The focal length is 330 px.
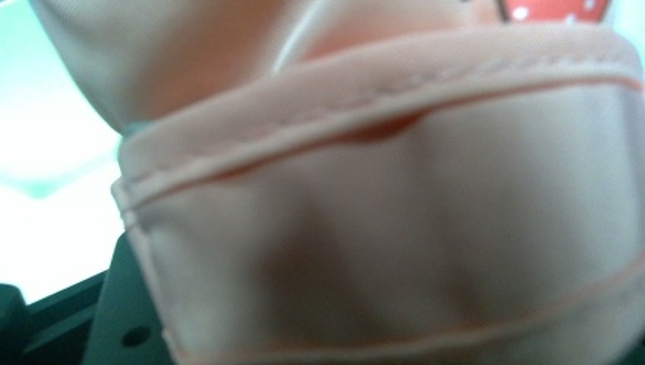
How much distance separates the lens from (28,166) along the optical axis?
0.31 metres

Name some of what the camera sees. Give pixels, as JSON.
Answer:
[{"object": "pink stitched cuff", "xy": [381, 189]}]

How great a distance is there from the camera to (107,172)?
1.016 feet

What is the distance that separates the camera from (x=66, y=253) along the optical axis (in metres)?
0.28

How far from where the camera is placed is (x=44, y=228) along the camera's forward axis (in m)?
0.29

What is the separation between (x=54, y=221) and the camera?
0.959ft

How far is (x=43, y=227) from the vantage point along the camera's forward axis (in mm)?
291
